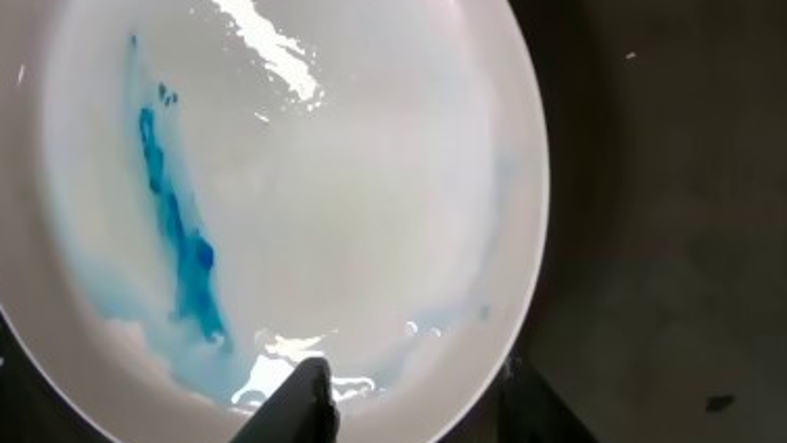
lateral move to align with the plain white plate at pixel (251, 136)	5 centimetres left
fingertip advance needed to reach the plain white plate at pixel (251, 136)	10 centimetres
